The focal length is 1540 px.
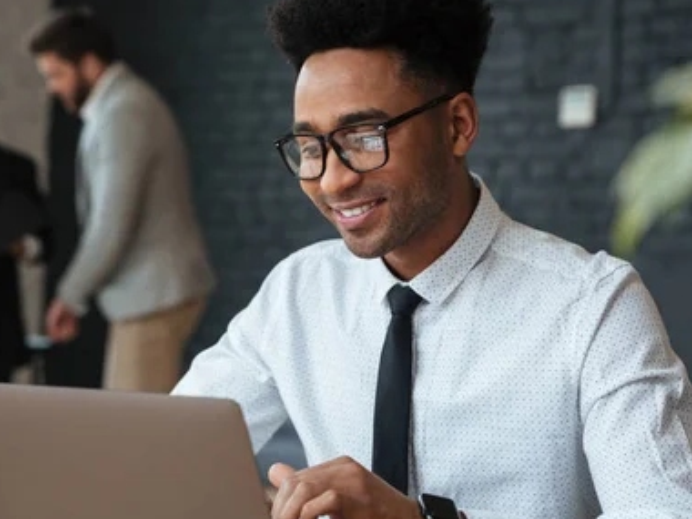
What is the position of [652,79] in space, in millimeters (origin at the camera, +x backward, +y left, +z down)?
(-5298, -1043, -613)

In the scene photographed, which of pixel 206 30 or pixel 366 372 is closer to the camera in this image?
pixel 366 372

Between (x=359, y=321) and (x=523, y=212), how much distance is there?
12.3 ft

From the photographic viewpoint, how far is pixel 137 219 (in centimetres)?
497

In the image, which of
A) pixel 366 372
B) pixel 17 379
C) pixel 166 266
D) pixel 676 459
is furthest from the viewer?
pixel 17 379

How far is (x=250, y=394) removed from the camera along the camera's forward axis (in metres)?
2.01

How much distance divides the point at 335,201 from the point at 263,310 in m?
0.29

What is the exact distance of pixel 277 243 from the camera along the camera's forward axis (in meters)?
6.31

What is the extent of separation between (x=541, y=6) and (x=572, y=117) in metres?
0.43

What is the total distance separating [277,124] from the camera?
6.34 meters

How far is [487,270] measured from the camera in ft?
6.07

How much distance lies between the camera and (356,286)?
6.39ft

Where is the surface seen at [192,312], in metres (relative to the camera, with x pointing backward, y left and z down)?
(-5.17, 0.52, 0.18)

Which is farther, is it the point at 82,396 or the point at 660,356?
the point at 660,356

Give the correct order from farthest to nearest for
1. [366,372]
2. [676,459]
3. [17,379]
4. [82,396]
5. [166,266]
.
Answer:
[17,379]
[166,266]
[366,372]
[676,459]
[82,396]

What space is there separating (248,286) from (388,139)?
4.64 m

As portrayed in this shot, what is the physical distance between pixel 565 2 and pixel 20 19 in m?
2.50

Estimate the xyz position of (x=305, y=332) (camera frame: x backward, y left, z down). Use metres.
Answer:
(-1.96, 0.05, 0.09)

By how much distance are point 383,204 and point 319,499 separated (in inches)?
19.9

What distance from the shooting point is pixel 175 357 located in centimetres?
517

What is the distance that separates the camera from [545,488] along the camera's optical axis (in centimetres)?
178

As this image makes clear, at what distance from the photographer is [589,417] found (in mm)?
1693

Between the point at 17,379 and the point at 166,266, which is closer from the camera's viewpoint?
the point at 166,266
